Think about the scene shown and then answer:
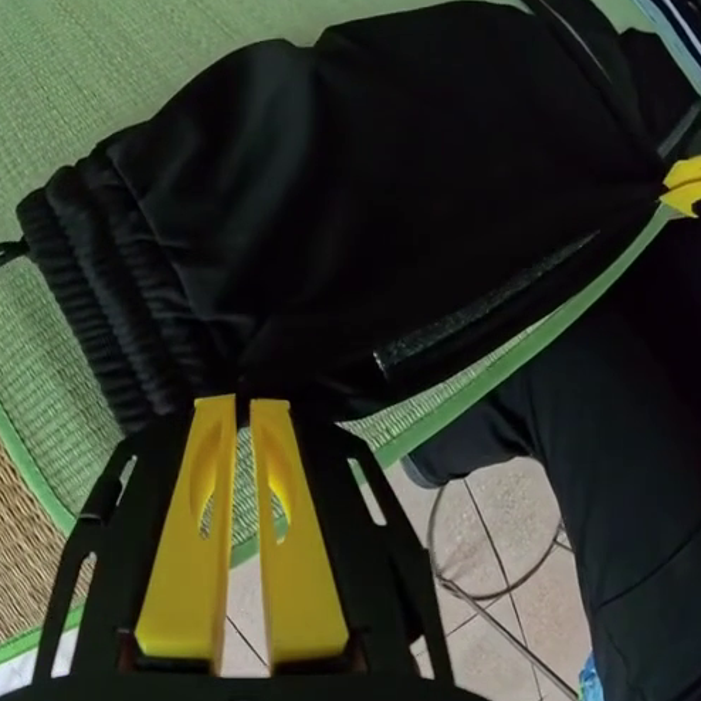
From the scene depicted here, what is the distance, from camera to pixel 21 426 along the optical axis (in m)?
0.159

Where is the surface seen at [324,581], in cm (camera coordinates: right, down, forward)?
(-0.3, 4.3, 6.8)

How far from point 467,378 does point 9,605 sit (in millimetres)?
304

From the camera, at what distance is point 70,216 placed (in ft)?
0.515

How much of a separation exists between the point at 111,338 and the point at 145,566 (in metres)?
0.136

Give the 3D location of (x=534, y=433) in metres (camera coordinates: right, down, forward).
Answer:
(0.161, 0.065, 0.330)

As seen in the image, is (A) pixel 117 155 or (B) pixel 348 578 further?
(A) pixel 117 155

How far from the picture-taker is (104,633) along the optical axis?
4.6 centimetres

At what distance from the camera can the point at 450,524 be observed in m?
0.795

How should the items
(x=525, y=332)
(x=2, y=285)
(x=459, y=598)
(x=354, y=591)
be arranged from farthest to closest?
(x=459, y=598) > (x=525, y=332) > (x=2, y=285) > (x=354, y=591)

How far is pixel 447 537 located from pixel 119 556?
0.849 metres

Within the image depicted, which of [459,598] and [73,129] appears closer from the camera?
[73,129]

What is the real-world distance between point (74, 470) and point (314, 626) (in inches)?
6.79

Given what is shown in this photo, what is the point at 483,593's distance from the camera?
0.815 meters

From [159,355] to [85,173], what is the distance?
106 mm

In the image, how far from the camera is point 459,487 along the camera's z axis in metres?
0.806

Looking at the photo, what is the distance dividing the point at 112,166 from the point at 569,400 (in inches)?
13.36

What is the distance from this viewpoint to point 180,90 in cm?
19.0

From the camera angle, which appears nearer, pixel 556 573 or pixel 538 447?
pixel 538 447

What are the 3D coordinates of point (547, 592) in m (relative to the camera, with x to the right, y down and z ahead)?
(0.554, 0.586, 0.879)

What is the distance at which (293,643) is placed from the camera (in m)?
0.055

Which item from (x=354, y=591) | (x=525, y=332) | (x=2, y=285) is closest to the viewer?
(x=354, y=591)

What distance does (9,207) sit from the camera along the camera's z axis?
0.169 meters
